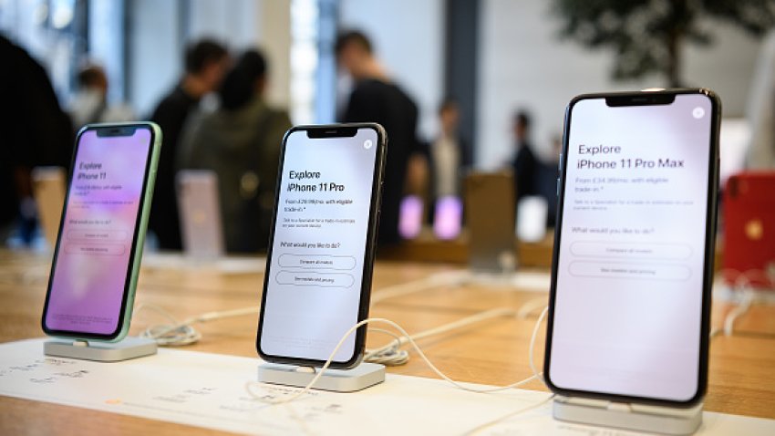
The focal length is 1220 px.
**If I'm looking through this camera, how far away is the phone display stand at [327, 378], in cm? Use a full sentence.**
As far as I can tell, the phone display stand at [327, 378] is 68.1 cm from the camera.

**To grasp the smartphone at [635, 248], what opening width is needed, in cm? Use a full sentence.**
To grasp the smartphone at [635, 248], the gripper must open about 8.1 cm.

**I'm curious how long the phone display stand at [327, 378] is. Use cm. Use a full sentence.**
The actual length of the phone display stand at [327, 378] is close to 7.1 cm.

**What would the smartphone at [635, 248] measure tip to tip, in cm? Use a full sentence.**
The maximum extent of the smartphone at [635, 248] is roughly 16.0 cm.

